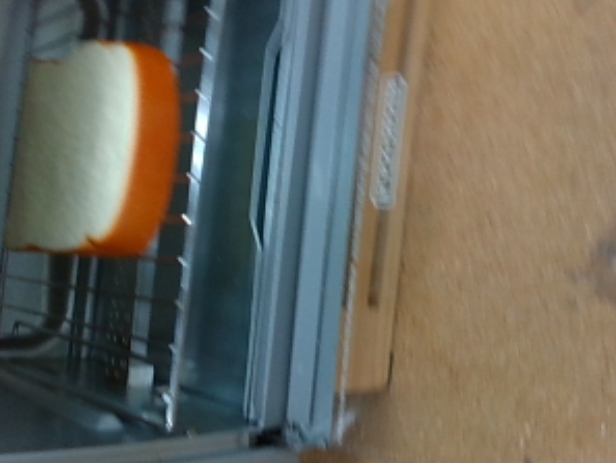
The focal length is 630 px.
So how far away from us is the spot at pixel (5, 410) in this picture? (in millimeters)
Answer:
295 millimeters.
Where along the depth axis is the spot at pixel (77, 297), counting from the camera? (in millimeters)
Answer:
450 millimeters.
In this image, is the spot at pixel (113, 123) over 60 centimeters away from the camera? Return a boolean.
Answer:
False
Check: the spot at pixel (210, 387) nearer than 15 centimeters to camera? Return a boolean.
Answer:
False
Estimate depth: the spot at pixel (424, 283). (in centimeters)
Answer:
33.7 centimeters.
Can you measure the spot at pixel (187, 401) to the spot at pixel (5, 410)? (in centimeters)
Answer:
8.4 centimeters.
